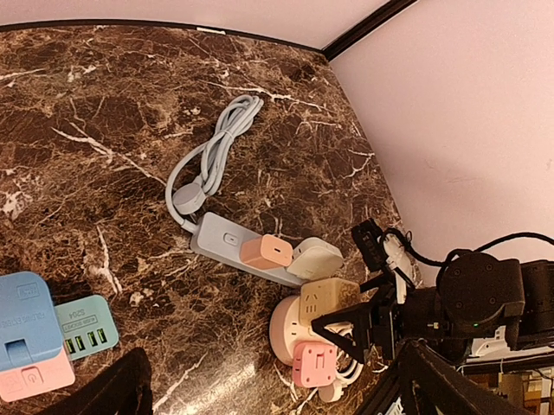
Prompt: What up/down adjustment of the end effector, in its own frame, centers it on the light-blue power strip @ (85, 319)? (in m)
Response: down 0.084 m

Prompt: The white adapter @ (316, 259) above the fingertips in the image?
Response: yes

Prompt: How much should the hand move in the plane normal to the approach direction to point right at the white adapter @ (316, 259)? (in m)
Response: right 0.052 m and down 0.112 m

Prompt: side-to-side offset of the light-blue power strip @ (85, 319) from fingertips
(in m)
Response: left 0.161 m

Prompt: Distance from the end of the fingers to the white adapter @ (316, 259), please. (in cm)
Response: 26.4 cm

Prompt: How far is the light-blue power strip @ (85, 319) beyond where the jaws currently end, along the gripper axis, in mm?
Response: 88 mm

